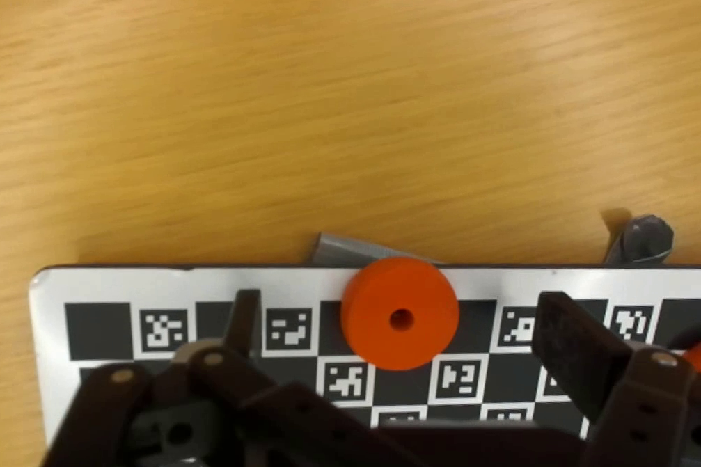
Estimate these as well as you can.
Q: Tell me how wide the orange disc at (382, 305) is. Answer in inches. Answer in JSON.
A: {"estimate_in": 1.5}
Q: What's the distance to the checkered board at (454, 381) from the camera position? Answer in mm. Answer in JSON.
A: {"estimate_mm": 181}
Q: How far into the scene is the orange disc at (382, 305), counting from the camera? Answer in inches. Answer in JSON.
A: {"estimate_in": 6.3}
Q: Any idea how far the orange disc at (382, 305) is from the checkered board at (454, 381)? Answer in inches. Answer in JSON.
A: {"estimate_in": 1.8}
